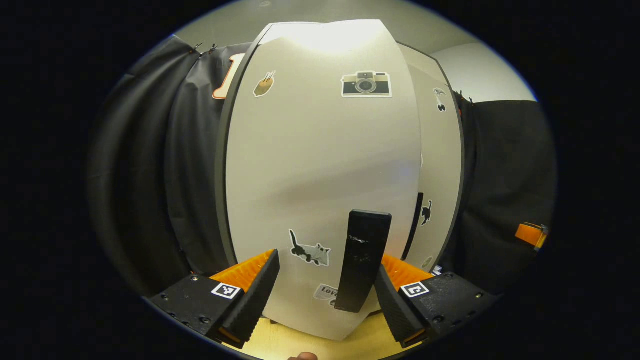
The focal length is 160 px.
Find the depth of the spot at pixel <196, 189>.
Looks like 48.1 centimetres.
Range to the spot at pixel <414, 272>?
8.5 centimetres or so.
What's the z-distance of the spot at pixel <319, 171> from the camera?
Maybe 13.2 centimetres.
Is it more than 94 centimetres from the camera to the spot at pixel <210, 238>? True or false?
False.
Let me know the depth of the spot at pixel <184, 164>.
Around 44.7 centimetres.
